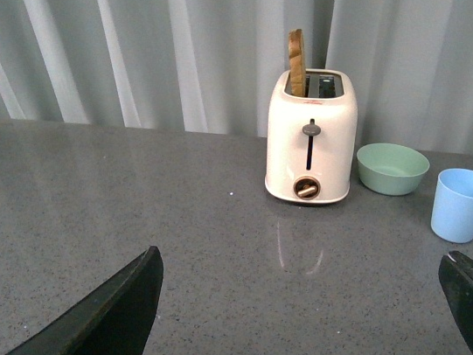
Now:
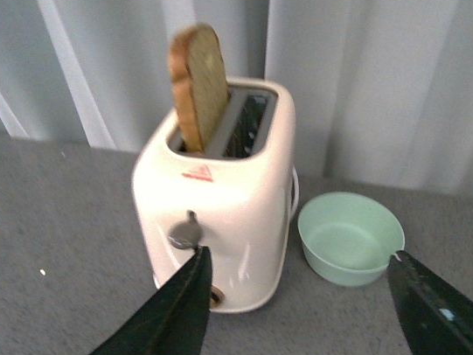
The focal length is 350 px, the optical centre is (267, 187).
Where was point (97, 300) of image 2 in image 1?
[229, 204]
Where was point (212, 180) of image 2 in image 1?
[322, 104]
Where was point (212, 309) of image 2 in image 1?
[311, 200]
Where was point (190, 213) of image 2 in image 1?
[311, 120]
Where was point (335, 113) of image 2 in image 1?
[371, 95]
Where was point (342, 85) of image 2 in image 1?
[376, 74]
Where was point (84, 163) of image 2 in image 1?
[186, 140]
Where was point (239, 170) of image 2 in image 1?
[334, 100]
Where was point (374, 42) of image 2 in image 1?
[398, 42]
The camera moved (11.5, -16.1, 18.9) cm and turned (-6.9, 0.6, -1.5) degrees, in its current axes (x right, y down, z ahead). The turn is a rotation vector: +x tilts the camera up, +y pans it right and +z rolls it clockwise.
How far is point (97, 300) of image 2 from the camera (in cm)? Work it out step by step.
Same point in image 1: (229, 204)
Lens distortion: small
Without the rotation = (229, 204) rotated by (6.9, -0.6, 1.5) degrees = (225, 161)
Disparity in y = 161 - 300 = -139 px
Pixels from centre = 161 - 187 = -26 px
Depth = (focal length * move down - pixels from centre * move ahead) / disparity = (350 * (-16.1) - (-26) * 18.9) / (-139) = (-5635 - (-491.4)) / (-139) = -5143.6 / (-139) = 37.0 cm
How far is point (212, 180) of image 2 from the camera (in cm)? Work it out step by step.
Same point in image 1: (322, 104)
Lens distortion: small
Without the rotation = (322, 104) rotated by (6.9, -0.6, 1.5) degrees = (323, 60)
Disparity in y = 60 - 180 = -120 px
Pixels from centre = 60 - 187 = -127 px
Depth = (focal length * move down - pixels from centre * move ahead) / disparity = (350 * (-16.1) - (-127) * 18.9) / (-120) = (-5635 - (-2400.3)) / (-120) = -3234.7 / (-120) = 27.0 cm
